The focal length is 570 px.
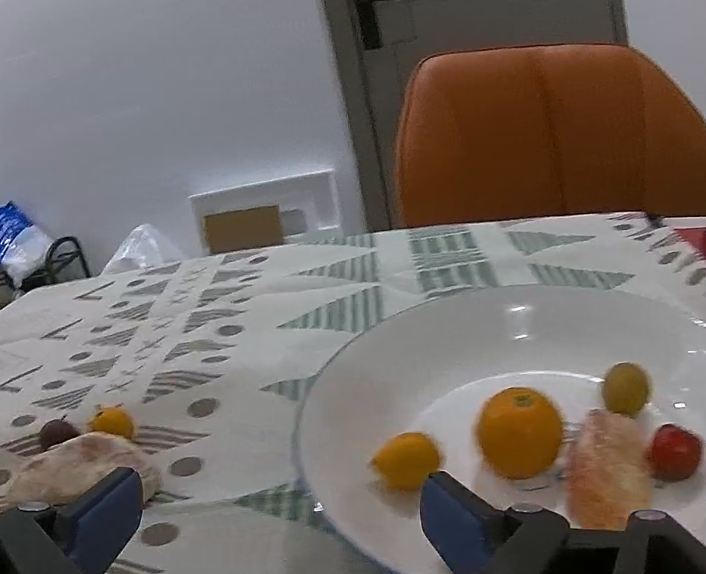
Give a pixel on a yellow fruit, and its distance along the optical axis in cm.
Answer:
(406, 460), 22.3 cm

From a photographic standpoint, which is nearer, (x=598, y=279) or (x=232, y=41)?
(x=598, y=279)

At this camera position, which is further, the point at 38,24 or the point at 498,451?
the point at 38,24

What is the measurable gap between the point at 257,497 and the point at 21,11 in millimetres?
2025

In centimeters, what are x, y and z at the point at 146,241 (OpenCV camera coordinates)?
(-63.8, -15.2, 170.4)

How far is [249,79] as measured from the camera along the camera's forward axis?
167.0 centimetres

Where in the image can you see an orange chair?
[562, 135]

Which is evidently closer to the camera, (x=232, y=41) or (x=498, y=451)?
(x=498, y=451)

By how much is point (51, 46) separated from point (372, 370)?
1904mm

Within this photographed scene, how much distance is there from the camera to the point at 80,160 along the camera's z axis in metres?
1.804

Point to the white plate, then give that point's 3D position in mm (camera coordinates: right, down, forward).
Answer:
(493,326), at (77, 21, 307)

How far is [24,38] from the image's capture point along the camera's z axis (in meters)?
1.624

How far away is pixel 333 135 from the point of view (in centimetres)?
172.6

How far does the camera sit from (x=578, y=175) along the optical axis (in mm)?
768

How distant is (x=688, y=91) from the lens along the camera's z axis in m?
1.232

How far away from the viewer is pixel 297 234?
1823mm

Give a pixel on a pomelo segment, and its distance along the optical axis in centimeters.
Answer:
(608, 472), 19.9 centimeters

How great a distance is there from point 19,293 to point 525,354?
2.036 meters

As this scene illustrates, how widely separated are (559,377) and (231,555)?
0.610 feet

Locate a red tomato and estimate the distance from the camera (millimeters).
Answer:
[677,451], 201 millimeters

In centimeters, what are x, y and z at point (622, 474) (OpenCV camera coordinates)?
(10.9, 7.1, 20.0)

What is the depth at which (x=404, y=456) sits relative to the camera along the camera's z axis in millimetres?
224
